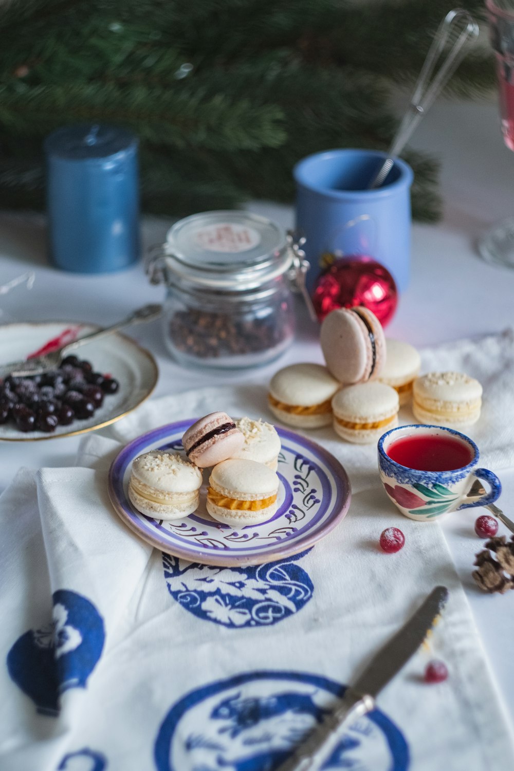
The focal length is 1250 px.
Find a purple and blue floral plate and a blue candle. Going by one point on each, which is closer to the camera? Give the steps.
Purple and blue floral plate: at (252, 543), depth ≈ 81.3 cm
Blue candle: at (92, 198), depth ≈ 110.6 cm
Compare the depths: 81.3 < 110.6
Answer: purple and blue floral plate
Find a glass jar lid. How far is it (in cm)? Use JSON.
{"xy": [226, 251], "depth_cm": 98.4}
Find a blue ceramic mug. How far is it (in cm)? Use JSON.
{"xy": [350, 203], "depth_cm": 103.1}
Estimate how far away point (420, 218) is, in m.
1.233
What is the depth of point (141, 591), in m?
0.793
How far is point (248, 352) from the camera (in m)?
1.000
